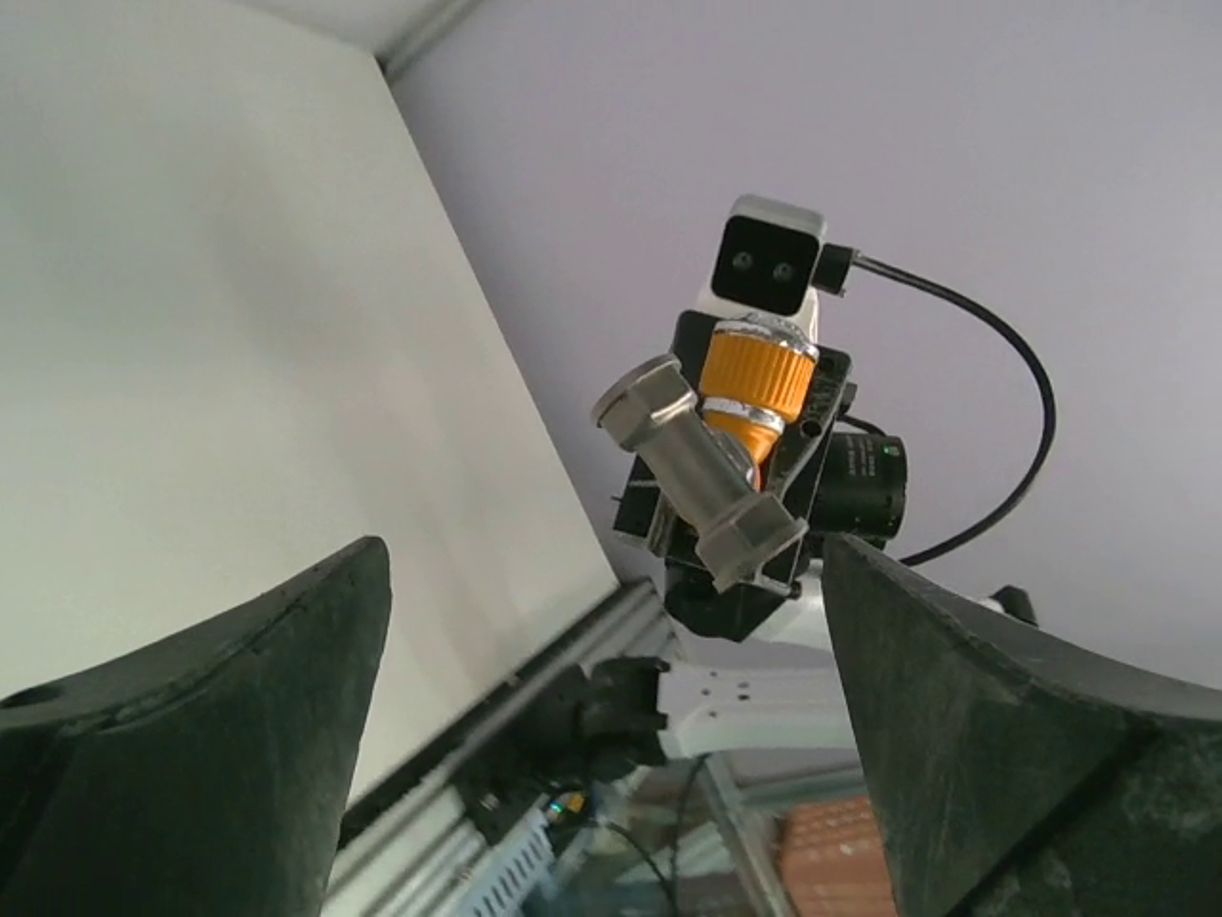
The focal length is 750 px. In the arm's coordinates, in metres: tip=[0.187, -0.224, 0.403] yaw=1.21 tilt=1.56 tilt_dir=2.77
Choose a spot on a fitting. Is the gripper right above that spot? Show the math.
Fitting: pixel (697, 478)
Where the gripper would land: left of the image
Error right in the image ≈ 0.017 m
Error up in the image ≈ 0.023 m
Image right, in the arm's axes = (cos(yaw), sin(yaw)) = (cos(1.21), sin(1.21)) = (0.353, 0.936)
Image up, in the arm's axes = (-sin(yaw), cos(yaw)) = (-0.936, 0.353)
Move = error right × image right + error up × image up = 0.017 × (0.353, 0.936) + 0.023 × (-0.936, 0.353) = (-0.016, 0.024) m
New position = tip + move = (0.187, -0.224) + (-0.016, 0.024) = (0.171, -0.200) m
Distance to move = √((-0.016)² + 0.024²) = 0.029 m
Lined up (within 0.02 m)? 0.029 ≥ 0.02, so no
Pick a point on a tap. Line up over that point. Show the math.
Tap: pixel (755, 383)
Where the gripper would land: left of the image
Error right in the image ≈ 0.072 m
Error up in the image ≈ 0.100 m
Image right, in the arm's axes = (cos(yaw), sin(yaw)) = (cos(1.21), sin(1.21)) = (0.353, 0.936)
Image up, in the arm's axes = (-sin(yaw), cos(yaw)) = (-0.936, 0.353)
Move = error right × image right + error up × image up = 0.072 × (0.353, 0.936) + 0.100 × (-0.936, 0.353) = (-0.068, 0.103) m
New position = tip + move = (0.187, -0.224) + (-0.068, 0.103) = (0.119, -0.121) m
Distance to move = √((-0.068)² + 0.103²) = 0.123 m
Lined up before the move (within 0.02 m)? 0.123 ≥ 0.02, so no
